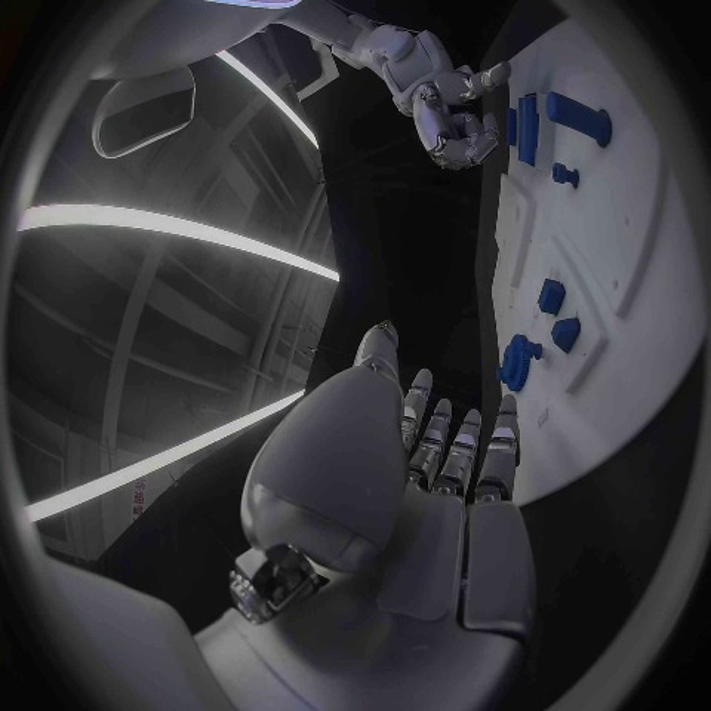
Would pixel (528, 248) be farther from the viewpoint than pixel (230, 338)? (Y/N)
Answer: N
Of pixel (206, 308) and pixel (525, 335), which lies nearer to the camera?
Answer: pixel (525, 335)
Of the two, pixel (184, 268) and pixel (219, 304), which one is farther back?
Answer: pixel (219, 304)
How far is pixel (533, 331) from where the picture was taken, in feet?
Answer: 0.6 feet
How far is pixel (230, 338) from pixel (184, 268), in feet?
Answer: 2.8 feet
